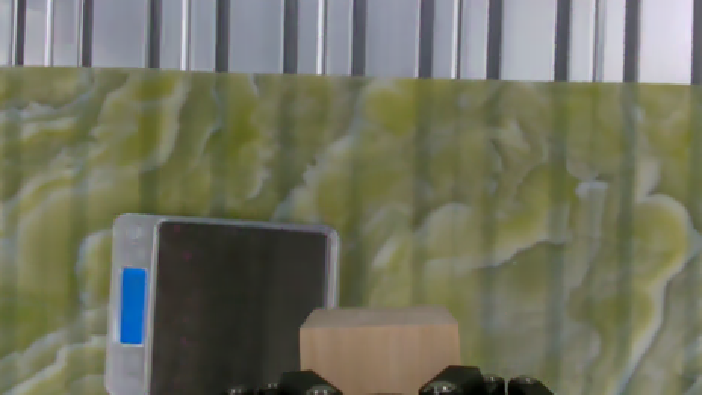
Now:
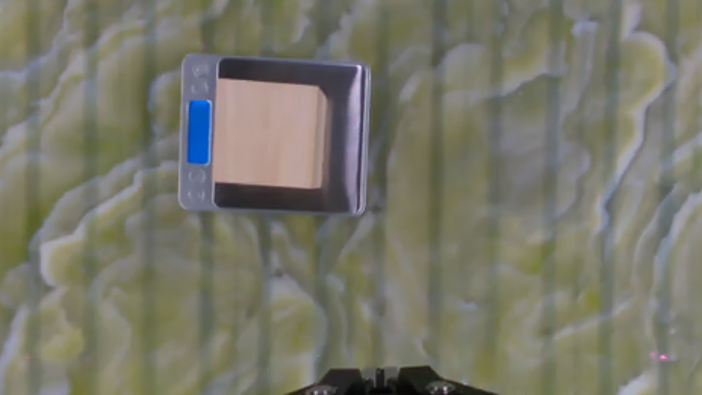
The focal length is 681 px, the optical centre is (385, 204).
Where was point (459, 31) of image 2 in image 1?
[444, 188]
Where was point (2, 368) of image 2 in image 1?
out of view
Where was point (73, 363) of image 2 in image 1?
out of view
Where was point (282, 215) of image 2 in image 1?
out of view
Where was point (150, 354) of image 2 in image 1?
out of view
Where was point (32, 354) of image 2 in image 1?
out of view
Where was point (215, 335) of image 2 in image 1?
out of view
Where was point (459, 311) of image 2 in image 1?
out of view
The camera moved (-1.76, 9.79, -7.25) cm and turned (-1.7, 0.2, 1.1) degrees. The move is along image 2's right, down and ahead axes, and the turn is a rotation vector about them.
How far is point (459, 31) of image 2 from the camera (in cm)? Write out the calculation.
Same point in image 1: (444, 188)
Lens distortion: small
With the camera's turn undone = (444, 188) rotated by (1.7, -0.2, -1.1) degrees = (441, 167)
Parallax in y = 167 - 31 = 136 px
Pixels from centre = 167 - 204 = -37 px
Depth = (focal length * move down - pixels from centre * move ahead) / parallax = (681 * 9.79 - (-37) * (-7.25)) / 136 = (6666.99 - 268.25) / 136 = 6398.74 / 136 = 47.0 cm
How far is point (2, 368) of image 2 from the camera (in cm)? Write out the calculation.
Same point in image 1: out of view, so can't triangulate
Depth by eye ≈ 48.0 cm
